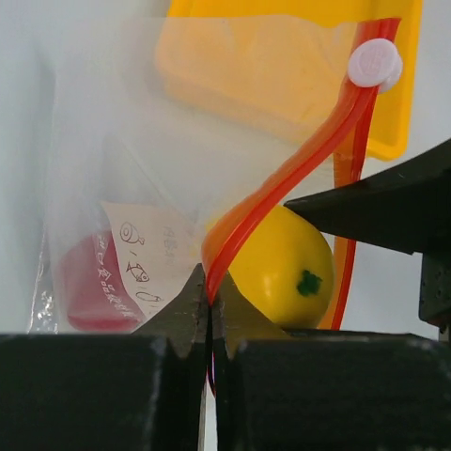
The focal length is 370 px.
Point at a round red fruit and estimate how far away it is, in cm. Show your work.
Position in the image: (89, 287)
Edge pixels: (65, 300), (120, 279)
Size in the image = sqrt((120 - 65)^2 + (300 - 279)^2) = 59 px
Real size ≈ 4.7 cm
Distance = focal length * real size / size in the image = 370 * 4.7 / 59 = 29.5 cm
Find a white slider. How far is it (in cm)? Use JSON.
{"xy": [374, 64], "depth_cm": 13.3}
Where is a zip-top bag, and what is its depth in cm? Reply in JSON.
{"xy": [127, 141], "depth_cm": 34.7}
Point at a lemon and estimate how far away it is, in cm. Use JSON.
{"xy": [282, 268], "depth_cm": 16.1}
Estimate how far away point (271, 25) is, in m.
0.405
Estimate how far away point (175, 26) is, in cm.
35.4
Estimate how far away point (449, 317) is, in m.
0.166
